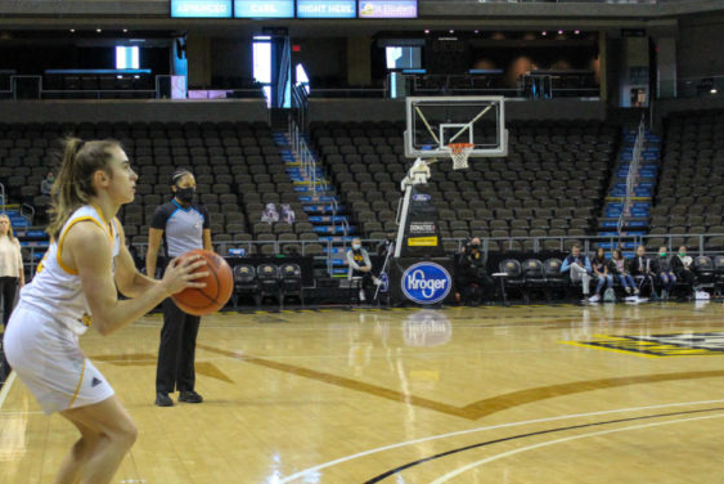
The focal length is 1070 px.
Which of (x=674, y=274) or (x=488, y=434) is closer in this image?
(x=488, y=434)

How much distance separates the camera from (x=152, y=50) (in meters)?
34.4

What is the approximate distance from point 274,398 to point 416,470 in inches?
122

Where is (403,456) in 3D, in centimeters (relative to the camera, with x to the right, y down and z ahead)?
(24, 124, 616)

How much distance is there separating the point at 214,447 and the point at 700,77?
30134 millimetres

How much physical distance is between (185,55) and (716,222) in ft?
53.5

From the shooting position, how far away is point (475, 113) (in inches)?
989

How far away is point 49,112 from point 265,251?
9.97m

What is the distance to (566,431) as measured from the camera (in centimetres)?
697

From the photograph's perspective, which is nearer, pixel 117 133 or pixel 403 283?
pixel 403 283

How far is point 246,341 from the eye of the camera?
1400 cm

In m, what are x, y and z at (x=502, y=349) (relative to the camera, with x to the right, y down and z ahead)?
(1.63, 1.25, 12.47)

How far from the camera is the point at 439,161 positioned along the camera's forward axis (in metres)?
28.0

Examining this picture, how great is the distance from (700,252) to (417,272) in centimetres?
692

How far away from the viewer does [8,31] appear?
3216 centimetres

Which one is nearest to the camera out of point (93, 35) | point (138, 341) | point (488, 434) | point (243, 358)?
point (488, 434)

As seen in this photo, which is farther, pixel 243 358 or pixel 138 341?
pixel 138 341

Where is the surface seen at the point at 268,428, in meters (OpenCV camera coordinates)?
(-0.64, 1.26, 7.22)

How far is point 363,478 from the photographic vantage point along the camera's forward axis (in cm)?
557

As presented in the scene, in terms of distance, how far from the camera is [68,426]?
7.31 meters

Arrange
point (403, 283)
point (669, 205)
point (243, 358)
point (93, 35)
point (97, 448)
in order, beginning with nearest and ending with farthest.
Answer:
point (97, 448) → point (243, 358) → point (403, 283) → point (669, 205) → point (93, 35)

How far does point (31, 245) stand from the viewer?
74.2ft

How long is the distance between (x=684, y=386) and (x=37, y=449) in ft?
17.5
